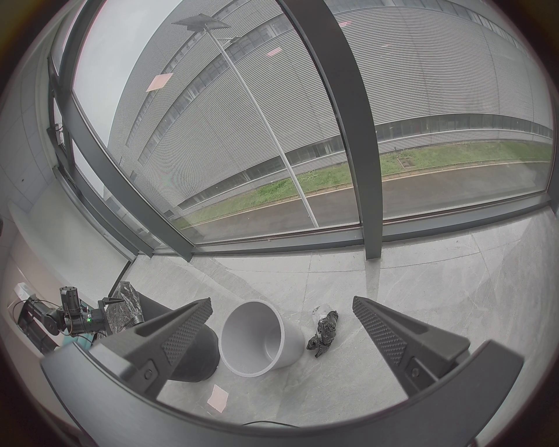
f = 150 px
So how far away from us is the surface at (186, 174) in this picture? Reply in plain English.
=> 66.6 cm, roughly.
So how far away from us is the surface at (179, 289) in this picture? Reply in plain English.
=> 103.0 cm, roughly.
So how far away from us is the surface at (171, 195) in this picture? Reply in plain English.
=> 79.7 cm, roughly.
